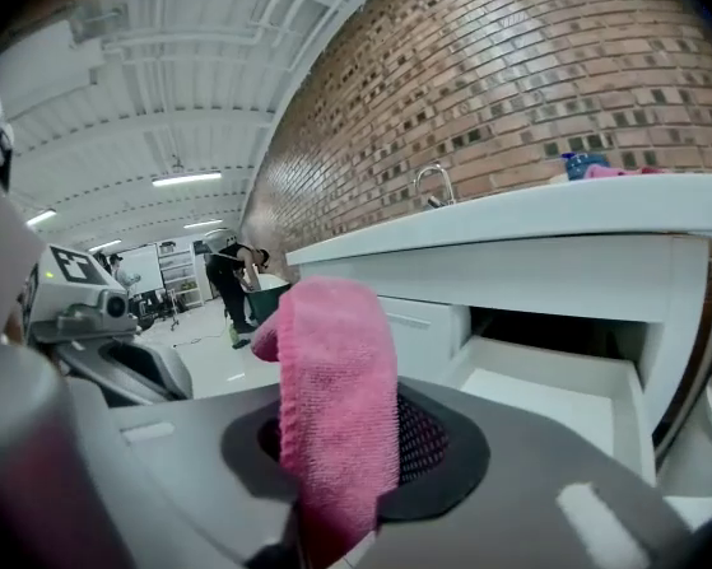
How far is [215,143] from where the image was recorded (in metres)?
2.280

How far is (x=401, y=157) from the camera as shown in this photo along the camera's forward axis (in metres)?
0.770

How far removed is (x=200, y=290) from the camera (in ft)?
13.914

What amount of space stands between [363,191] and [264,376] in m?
1.534

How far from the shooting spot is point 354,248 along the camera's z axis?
1.286ft

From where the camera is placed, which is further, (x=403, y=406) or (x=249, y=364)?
(x=249, y=364)

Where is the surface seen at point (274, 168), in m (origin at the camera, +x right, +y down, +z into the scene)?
(-1.063, -1.501, 2.158)

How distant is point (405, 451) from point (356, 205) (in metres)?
1.176

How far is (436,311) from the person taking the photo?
0.313 metres

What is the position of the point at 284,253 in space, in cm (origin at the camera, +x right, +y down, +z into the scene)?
(-93.9, -40.1, 242.2)

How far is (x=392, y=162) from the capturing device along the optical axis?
0.816 m

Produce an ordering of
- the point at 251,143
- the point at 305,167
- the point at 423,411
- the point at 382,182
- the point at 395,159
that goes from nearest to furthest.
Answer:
the point at 423,411 → the point at 395,159 → the point at 382,182 → the point at 305,167 → the point at 251,143

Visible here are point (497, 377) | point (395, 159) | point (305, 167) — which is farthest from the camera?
point (305, 167)

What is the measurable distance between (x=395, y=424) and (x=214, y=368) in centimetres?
210.7

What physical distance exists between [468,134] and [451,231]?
62.4cm

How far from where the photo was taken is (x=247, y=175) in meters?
3.448

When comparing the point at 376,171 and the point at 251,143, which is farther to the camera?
the point at 251,143

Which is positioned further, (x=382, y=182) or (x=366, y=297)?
(x=382, y=182)

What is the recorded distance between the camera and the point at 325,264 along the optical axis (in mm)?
605

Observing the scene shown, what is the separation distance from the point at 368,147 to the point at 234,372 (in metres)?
1.972

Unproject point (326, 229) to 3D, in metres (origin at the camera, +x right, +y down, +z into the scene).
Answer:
(-0.227, -0.424, 1.441)

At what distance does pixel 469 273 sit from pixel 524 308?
8.9cm

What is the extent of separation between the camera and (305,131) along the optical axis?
1385mm
